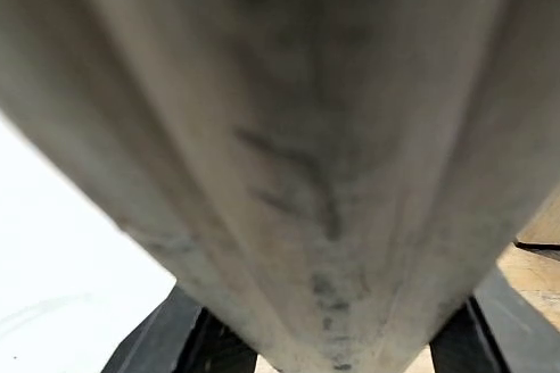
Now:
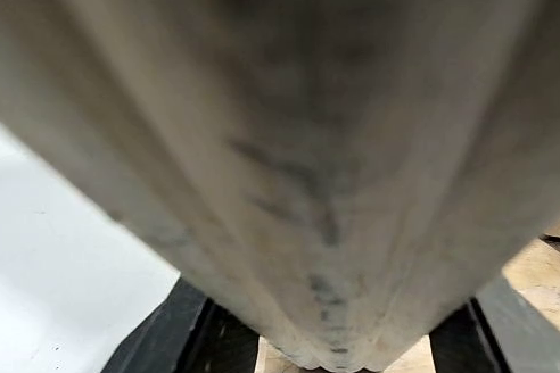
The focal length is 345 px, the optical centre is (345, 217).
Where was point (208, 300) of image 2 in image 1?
on the gripper
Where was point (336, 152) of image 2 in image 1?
moved
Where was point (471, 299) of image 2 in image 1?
on the gripper
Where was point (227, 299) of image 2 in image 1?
on the gripper
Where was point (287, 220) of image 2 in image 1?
moved
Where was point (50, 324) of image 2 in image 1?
out of view
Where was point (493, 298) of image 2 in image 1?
on the gripper
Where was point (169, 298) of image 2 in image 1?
on the gripper
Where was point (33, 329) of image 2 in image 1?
out of view
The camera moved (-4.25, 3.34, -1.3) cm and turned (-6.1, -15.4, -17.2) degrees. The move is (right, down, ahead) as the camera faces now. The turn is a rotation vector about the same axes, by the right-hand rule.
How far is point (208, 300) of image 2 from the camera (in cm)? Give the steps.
Same point in image 1: it moves with the camera, so can't triangulate
Depth by eye ≈ 6.6 cm
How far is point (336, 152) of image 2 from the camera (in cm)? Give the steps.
Same point in image 1: it moved, so can't triangulate
Depth by eye ≈ 3.7 cm
